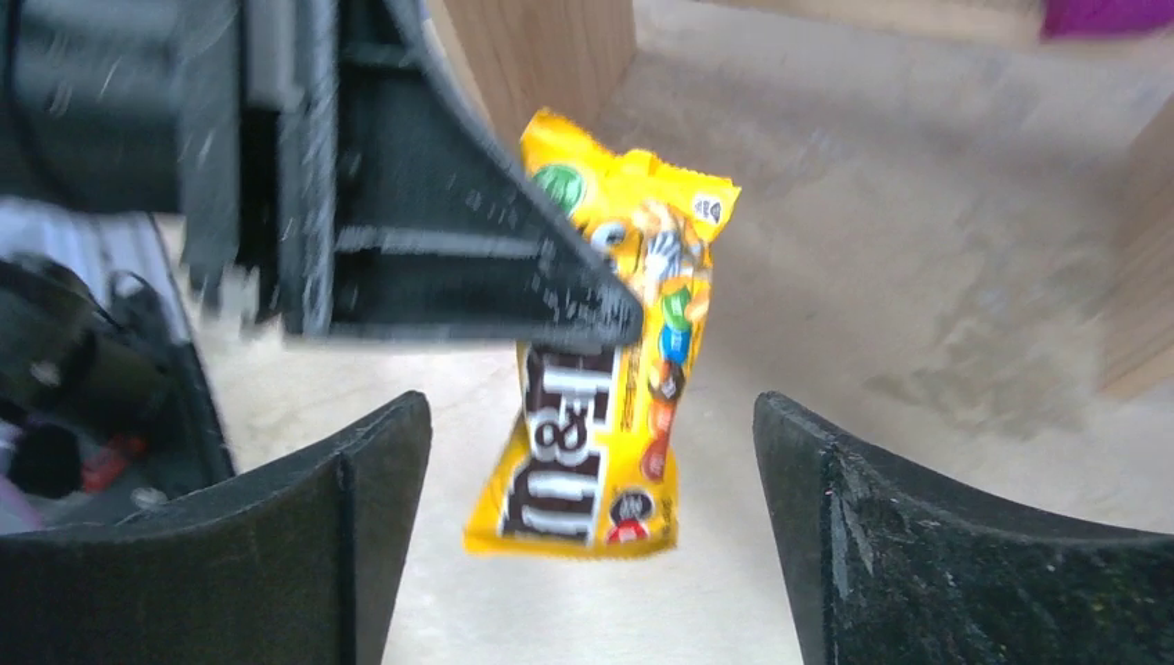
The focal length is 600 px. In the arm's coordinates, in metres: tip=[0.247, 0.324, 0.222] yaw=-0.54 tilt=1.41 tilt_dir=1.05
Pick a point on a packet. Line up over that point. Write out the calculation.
Packet: at (576, 499)
Where the gripper would land: (601, 428)
Offset right in the image ≈ -0.008 m
Offset up in the image ≈ -0.015 m
Image right, in the arm's axes = (cos(yaw), sin(yaw)) = (cos(-0.54), sin(-0.54)) = (0.858, -0.514)
Image up, in the arm's axes = (-sin(yaw), cos(yaw)) = (0.514, 0.858)
Move = offset right × image right + offset up × image up = -0.008 × (0.858, -0.514) + (-0.015) × (0.514, 0.858) = (-0.015, -0.009) m
New position = tip + move = (0.247, 0.324) + (-0.015, -0.009) = (0.232, 0.315) m
Length of the move = √((-0.015)² + (-0.009)²) = 0.017 m
Lined up to begin with (within 0.02 m)? 0.017 < 0.02, so yes
